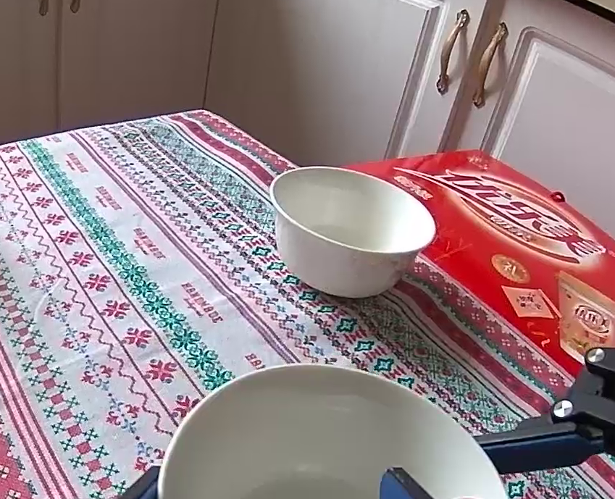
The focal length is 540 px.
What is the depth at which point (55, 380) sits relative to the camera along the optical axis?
251 millimetres

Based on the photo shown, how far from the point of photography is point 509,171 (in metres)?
0.68

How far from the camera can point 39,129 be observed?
3.301 ft

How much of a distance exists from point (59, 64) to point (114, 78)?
138 mm

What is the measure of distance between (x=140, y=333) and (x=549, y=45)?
70.0cm

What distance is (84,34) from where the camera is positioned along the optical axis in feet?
3.17

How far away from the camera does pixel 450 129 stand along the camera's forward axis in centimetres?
84.6

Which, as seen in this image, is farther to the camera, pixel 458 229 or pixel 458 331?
pixel 458 229

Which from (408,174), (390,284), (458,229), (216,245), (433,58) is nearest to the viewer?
(390,284)

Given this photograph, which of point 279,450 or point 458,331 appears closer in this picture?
point 279,450

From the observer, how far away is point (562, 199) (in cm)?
65.1

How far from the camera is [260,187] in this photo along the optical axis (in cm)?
45.9

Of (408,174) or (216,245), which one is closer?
(216,245)

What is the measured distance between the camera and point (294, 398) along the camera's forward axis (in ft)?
0.55

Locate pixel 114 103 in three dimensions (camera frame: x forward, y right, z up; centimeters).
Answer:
(110.9, -41.3, 33.3)

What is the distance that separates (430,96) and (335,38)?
22.9 centimetres

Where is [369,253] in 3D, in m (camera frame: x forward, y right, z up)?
(0.311, 0.036, -0.002)

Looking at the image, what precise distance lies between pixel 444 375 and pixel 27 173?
1.211ft

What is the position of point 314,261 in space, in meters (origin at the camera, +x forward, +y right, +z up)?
(0.327, 0.004, -0.007)

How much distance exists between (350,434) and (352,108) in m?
0.87

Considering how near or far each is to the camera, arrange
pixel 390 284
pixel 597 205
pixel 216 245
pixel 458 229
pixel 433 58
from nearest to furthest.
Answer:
pixel 390 284 < pixel 216 245 < pixel 458 229 < pixel 597 205 < pixel 433 58

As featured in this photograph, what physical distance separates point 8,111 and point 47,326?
853mm

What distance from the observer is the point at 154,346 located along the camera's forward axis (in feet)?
0.94
